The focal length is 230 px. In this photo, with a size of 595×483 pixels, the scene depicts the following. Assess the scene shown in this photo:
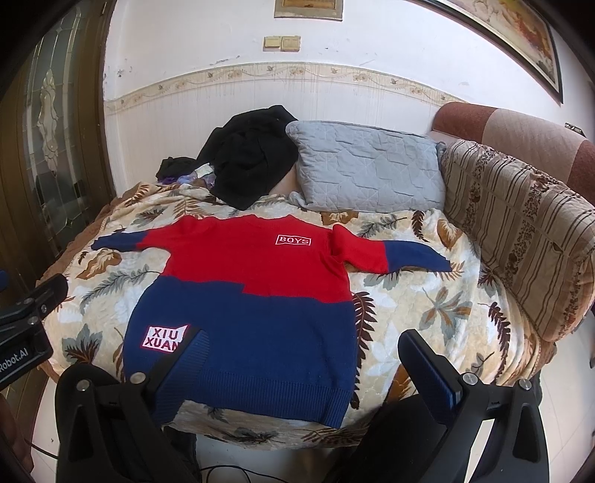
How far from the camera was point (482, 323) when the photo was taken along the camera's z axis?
0.351m

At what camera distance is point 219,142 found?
843mm

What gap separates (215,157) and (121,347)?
0.850m

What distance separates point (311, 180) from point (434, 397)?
0.680 metres

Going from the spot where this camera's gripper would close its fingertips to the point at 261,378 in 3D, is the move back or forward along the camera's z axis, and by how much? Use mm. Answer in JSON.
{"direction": "forward", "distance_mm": 151}

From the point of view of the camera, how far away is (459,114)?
66.5 cm

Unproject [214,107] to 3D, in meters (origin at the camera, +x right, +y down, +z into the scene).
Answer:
(-0.424, -0.757, 0.870)

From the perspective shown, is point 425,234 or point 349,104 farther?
point 349,104

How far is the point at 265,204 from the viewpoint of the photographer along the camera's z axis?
0.737 metres

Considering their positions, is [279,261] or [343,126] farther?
[343,126]

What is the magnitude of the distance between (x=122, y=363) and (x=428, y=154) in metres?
1.095

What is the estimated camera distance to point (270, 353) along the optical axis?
308 mm

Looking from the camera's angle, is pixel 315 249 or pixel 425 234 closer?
pixel 315 249

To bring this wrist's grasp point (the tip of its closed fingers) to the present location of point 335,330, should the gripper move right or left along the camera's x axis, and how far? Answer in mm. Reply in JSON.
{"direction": "right", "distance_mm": 52}

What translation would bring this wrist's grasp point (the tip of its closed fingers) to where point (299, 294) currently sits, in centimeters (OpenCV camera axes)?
(-0.4, 2.1, 27.6)

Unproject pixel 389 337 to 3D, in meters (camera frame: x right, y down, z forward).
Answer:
(0.148, 0.127, 0.346)

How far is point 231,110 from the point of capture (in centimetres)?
88.8

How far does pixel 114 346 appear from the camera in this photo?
27.8cm

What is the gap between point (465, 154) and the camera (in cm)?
58.0

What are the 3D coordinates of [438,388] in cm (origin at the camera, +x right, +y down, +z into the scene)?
(5.5, 5.1, 6.9)

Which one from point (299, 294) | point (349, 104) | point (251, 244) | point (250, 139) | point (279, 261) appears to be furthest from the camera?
point (349, 104)

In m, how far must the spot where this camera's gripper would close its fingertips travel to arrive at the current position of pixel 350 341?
0.226

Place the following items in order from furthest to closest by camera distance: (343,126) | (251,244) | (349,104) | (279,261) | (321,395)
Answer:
(349,104)
(343,126)
(251,244)
(279,261)
(321,395)

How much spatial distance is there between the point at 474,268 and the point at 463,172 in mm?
363

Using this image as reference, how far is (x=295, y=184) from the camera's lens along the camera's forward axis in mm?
806

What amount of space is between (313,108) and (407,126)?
1.585ft

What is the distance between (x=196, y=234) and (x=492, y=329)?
0.736 m
